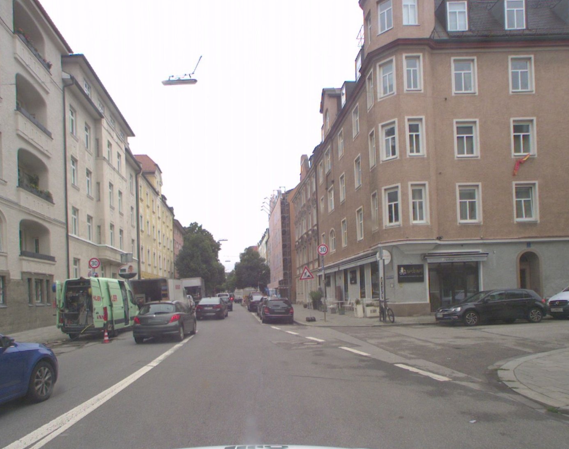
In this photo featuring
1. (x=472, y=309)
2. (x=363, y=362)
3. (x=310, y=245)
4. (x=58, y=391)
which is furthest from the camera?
(x=310, y=245)

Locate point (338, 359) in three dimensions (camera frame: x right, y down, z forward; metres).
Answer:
(1.25, 3.09, 8.94)

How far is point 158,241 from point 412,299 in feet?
145

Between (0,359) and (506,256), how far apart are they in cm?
2295

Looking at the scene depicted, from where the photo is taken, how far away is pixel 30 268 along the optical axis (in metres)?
20.3

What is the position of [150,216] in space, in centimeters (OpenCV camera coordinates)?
(-1795, -100, 5236)

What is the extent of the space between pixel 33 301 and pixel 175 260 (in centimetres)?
5368

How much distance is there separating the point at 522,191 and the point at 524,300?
29.3 ft

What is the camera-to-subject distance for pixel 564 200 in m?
22.7

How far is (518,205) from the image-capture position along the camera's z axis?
23008mm

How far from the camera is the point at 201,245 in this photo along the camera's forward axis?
67.3 m

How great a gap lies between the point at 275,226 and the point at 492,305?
49.4 meters

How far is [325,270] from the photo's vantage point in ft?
117

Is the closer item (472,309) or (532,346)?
(532,346)

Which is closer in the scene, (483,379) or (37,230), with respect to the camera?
(483,379)

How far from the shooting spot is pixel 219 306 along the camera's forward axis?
24636 millimetres

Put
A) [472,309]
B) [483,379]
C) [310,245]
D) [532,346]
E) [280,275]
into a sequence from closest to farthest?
[483,379]
[532,346]
[472,309]
[310,245]
[280,275]

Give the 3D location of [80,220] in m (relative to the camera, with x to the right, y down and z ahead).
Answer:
(-14.93, -0.32, 28.25)

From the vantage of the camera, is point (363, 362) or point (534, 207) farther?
point (534, 207)

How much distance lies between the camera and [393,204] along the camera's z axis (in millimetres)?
21767

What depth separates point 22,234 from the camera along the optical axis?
22676 millimetres

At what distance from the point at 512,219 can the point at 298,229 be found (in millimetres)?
30824

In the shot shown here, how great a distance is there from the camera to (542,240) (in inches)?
873
